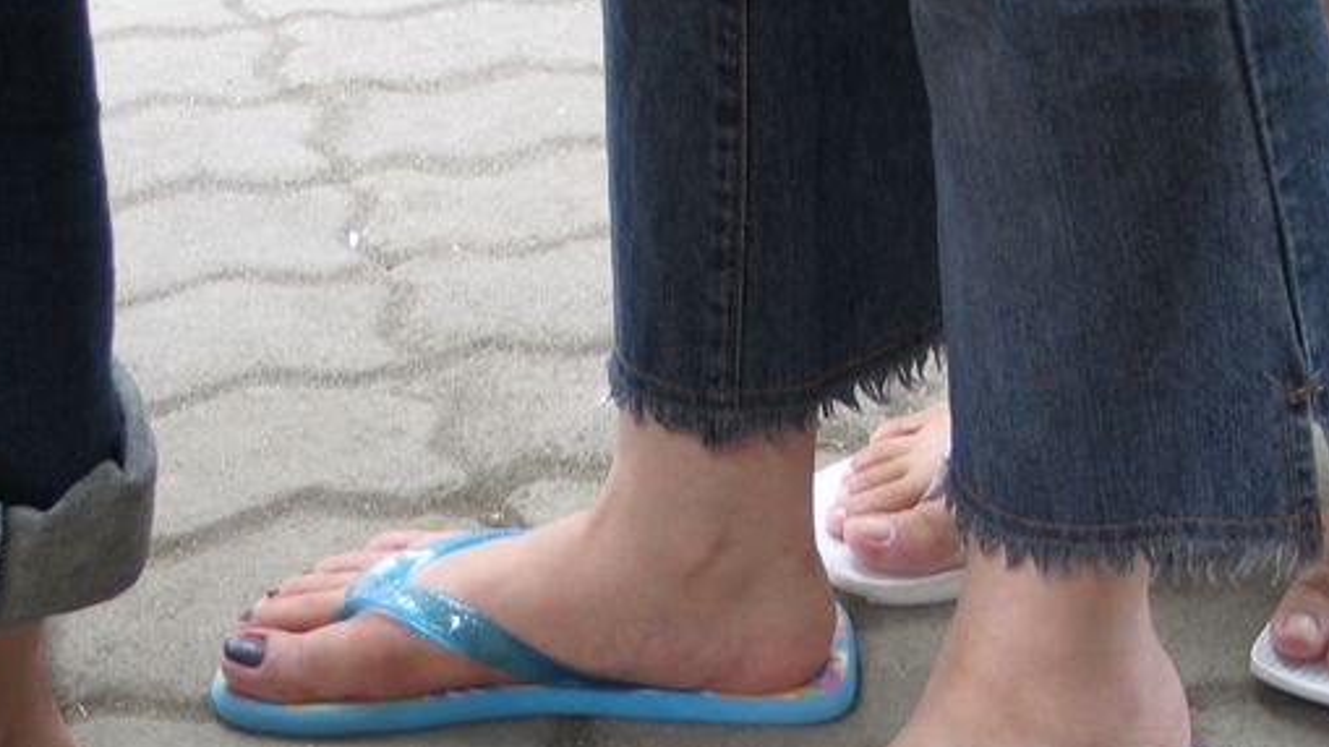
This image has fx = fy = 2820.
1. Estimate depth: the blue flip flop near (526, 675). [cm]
That's 115.4 centimeters.
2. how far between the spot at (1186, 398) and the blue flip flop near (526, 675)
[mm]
352 millimeters or so.
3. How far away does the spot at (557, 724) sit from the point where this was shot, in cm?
The depth is 116.5 centimeters.
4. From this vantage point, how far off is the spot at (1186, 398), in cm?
The spot at (1186, 398) sits about 90.1 centimeters away.
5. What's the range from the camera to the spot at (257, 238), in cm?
I'd estimate 152.8 centimeters.
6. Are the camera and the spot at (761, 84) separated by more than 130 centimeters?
no
